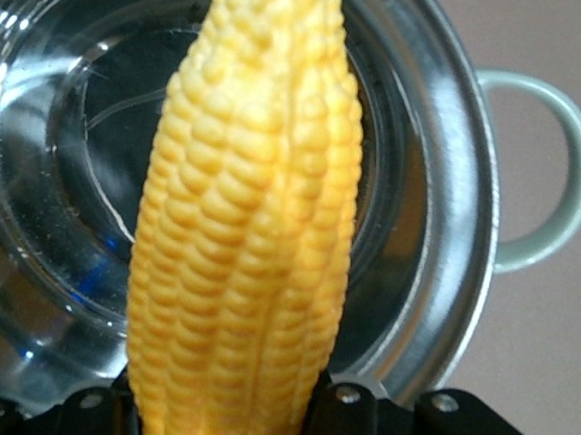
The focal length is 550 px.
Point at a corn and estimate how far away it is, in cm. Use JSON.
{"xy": [239, 280], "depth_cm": 10.2}
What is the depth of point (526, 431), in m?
0.335
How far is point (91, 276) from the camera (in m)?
0.263
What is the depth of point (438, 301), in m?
0.180
